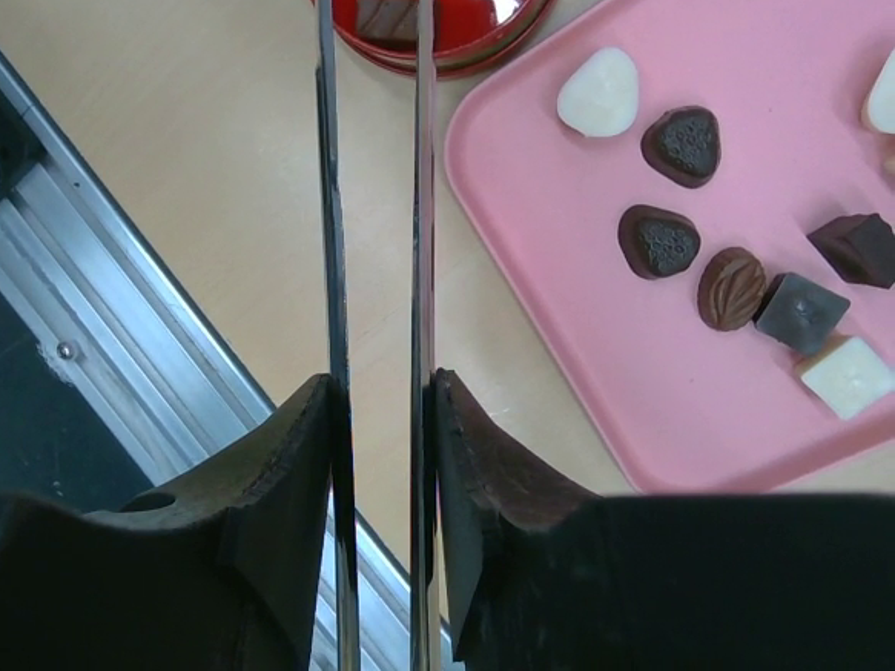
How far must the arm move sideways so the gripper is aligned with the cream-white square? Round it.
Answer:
Right 18 cm.
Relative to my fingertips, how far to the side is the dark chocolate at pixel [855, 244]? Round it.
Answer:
Right 17 cm.
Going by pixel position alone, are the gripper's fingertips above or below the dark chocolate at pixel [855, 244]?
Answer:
Below.
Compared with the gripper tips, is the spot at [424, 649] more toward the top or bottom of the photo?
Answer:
Bottom.
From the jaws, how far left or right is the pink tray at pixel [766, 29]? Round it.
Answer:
Right 15 cm.
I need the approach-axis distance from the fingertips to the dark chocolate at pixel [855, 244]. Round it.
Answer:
8 cm.
